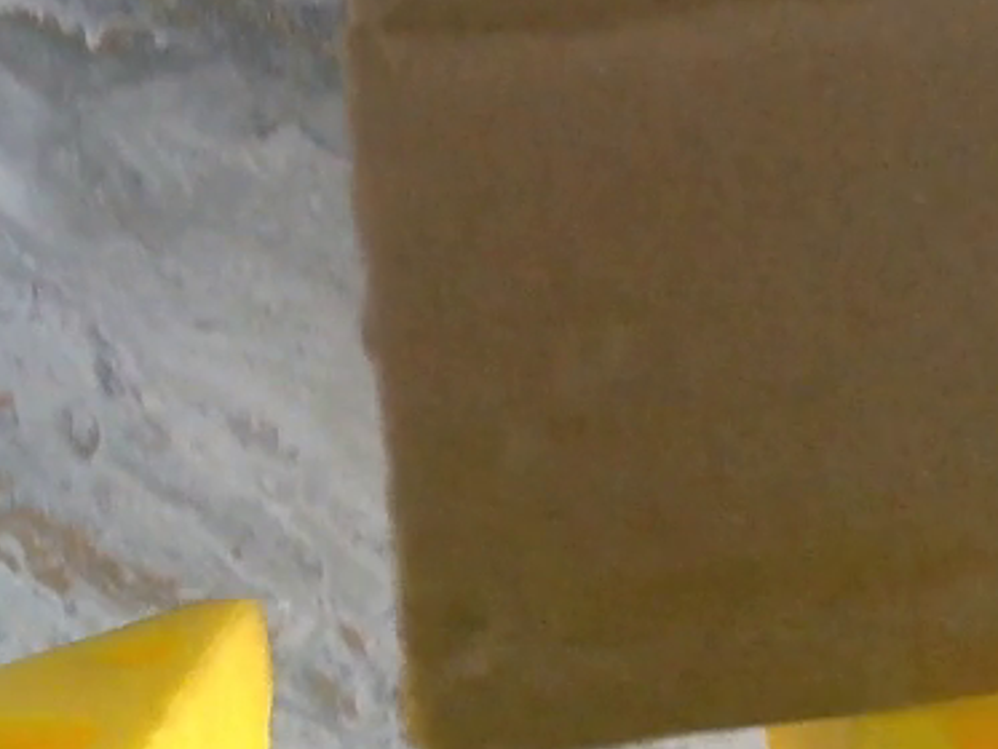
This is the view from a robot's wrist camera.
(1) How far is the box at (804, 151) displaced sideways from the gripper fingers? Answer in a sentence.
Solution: The left/right displacement of the box at (804, 151) relative to the tool tip is 0.019 metres to the right.
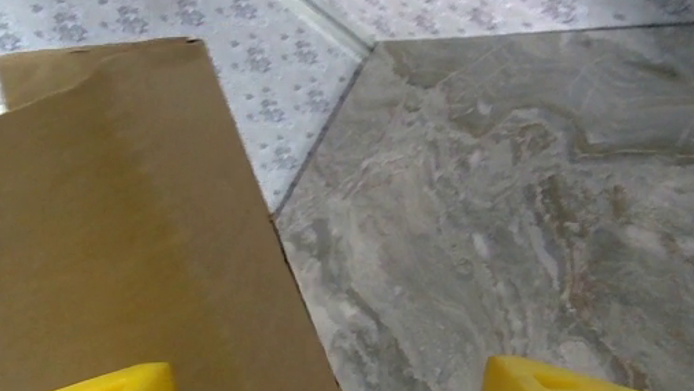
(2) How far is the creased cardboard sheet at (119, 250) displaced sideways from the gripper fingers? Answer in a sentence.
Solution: The left/right displacement of the creased cardboard sheet at (119, 250) relative to the tool tip is 0.036 metres to the left.
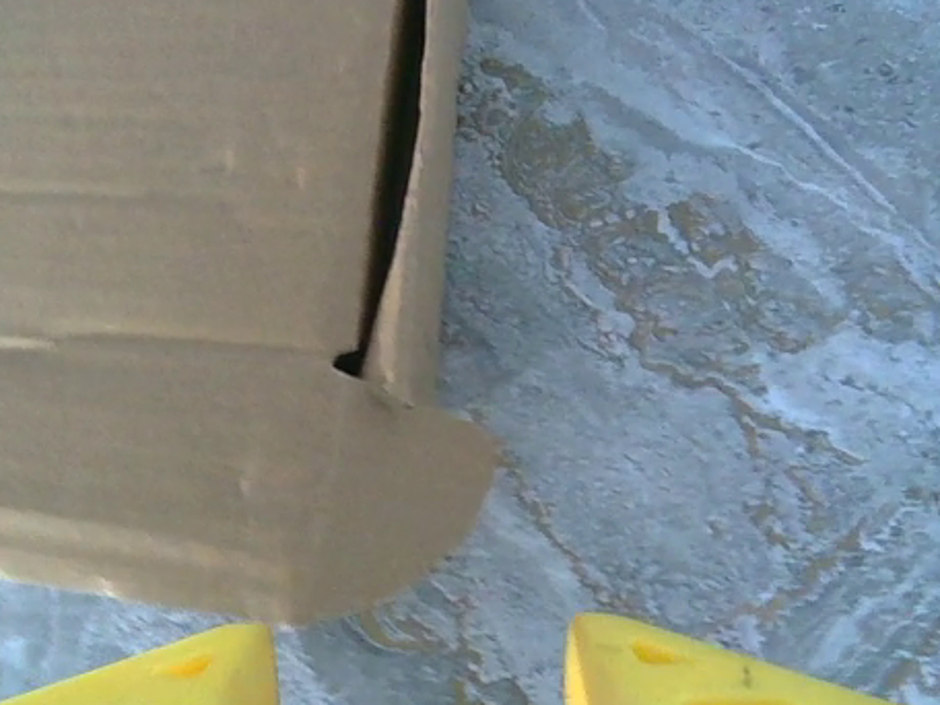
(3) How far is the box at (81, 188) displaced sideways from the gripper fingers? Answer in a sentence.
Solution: The left/right displacement of the box at (81, 188) relative to the tool tip is 0.075 metres to the left.
